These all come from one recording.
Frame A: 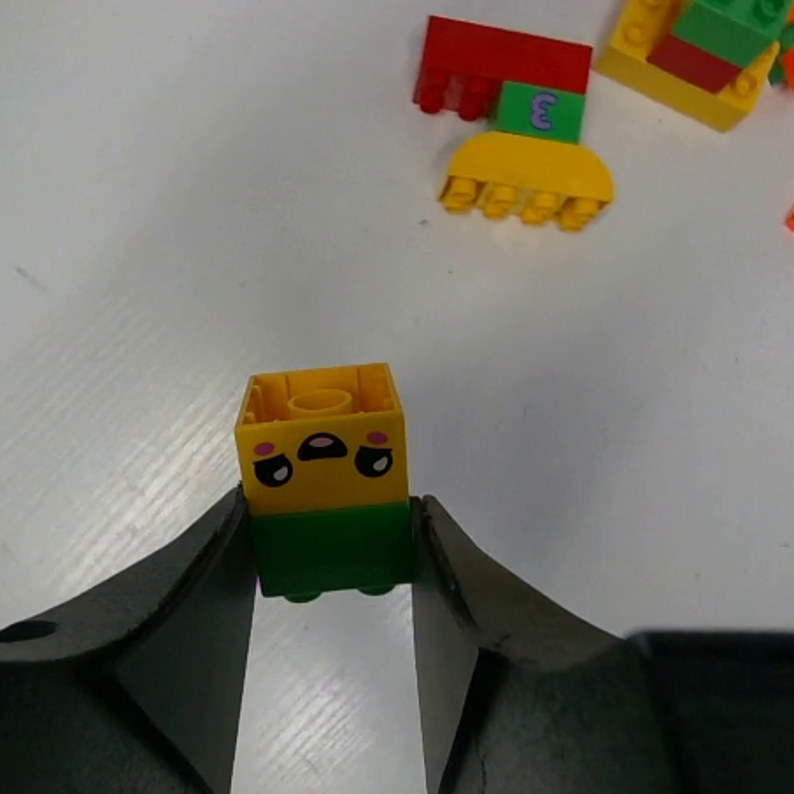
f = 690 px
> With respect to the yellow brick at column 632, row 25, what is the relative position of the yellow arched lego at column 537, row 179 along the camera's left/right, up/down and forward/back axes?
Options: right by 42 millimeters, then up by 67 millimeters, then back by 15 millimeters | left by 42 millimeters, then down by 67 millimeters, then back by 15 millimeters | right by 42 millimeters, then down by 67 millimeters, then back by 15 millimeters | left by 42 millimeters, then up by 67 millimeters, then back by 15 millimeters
left by 42 millimeters, then down by 67 millimeters, then back by 15 millimeters
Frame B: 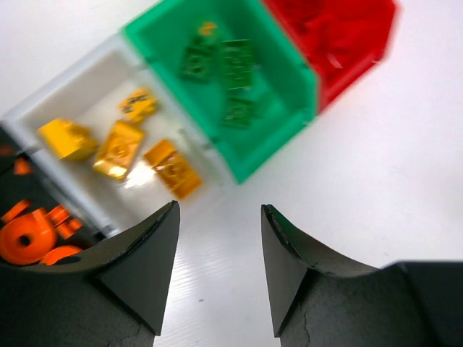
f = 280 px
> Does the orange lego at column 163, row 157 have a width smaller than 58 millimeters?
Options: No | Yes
Yes
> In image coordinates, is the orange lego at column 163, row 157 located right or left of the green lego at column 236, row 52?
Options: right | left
left
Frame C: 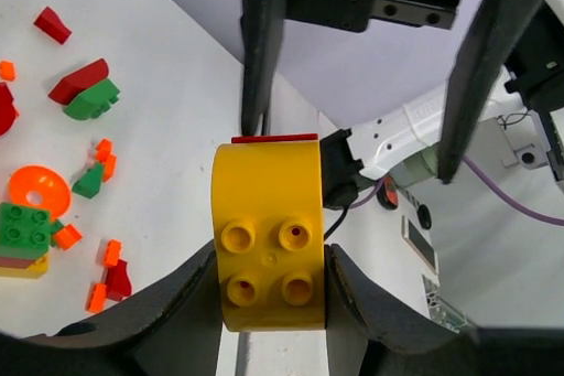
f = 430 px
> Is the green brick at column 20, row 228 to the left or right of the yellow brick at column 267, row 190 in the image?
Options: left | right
left
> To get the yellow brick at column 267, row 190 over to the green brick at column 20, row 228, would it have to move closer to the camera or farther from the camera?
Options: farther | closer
farther
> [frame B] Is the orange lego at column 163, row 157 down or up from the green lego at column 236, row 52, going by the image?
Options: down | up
down
